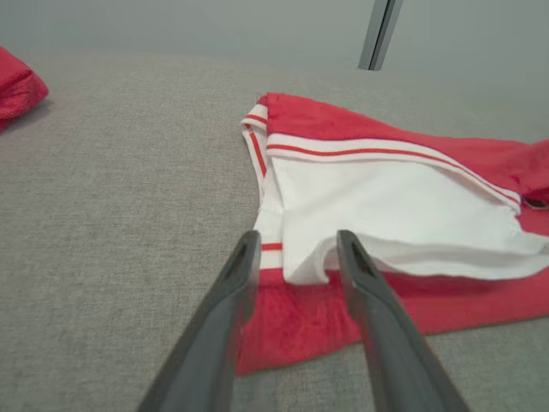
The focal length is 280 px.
In this image, the depth of the surface at (369,137) is roughly 196 mm.
Of the surface at (312,339) and the surface at (88,42), the lower depth value goes to the surface at (312,339).
The camera is separated from the surface at (415,204) by 160 mm.
In terms of distance to the camera, between the surface at (77,153) and the surface at (402,210) the larger belongs to the surface at (77,153).
Looking through the camera, the surface at (199,201) is about 177 mm away.
